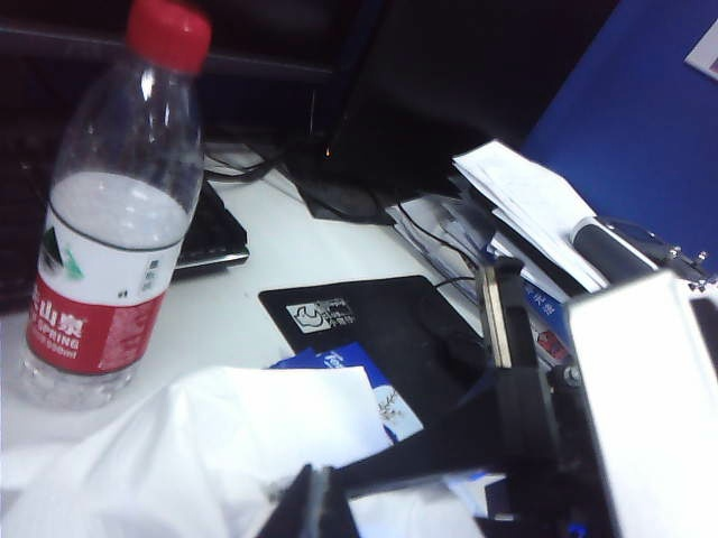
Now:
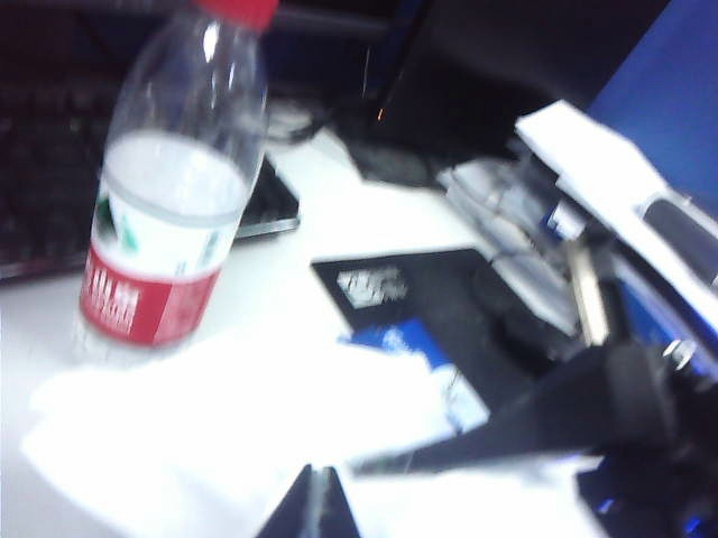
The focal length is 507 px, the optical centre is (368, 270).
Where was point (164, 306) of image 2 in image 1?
[108, 331]
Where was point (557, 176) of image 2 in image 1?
[493, 205]
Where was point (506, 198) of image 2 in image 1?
[451, 228]
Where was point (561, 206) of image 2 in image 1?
[498, 233]
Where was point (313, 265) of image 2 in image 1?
[261, 293]
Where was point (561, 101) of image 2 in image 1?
[496, 140]
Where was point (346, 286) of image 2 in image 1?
[295, 312]
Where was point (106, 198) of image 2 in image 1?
[51, 229]
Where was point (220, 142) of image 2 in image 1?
[159, 177]
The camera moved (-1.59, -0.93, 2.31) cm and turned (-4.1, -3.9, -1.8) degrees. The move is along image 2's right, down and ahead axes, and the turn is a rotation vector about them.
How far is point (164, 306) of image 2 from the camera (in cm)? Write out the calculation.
In image 1: (108, 331)
Lens distortion: small
Without the rotation = (108, 331) rotated by (4.1, 3.9, 1.8) degrees = (150, 286)
Disparity in y = 286 - 306 = -20 px
Pixels from centre = 286 - 270 = 16 px
Depth = (focal length * move down - pixels from centre * move ahead) / disparity = (507 * (-0.93) - 16 * 2.31) / (-20) = (-471.51 - 36.96) / (-20) = -508.47 / (-20) = 25.4 cm
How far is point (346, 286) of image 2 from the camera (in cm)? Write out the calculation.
In image 1: (295, 312)
Lens distortion: small
Without the rotation = (295, 312) rotated by (4.1, 3.9, 1.8) degrees = (329, 274)
Disparity in x = 329 - 346 = -17 px
Pixels from centre = 329 - 368 = -39 px
Depth = (focal length * move right - pixels from centre * move ahead) / disparity = (507 * (-1.59) - (-39) * 2.31) / (-17) = (-806.13 - (-90.09)) / (-17) = -716.04 / (-17) = 42.1 cm
